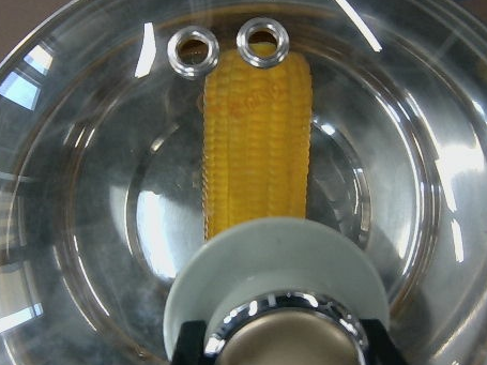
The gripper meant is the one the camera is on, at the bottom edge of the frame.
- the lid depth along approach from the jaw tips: 7.5 centimetres
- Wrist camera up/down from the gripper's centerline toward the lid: up
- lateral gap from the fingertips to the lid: left: 9.6 centimetres
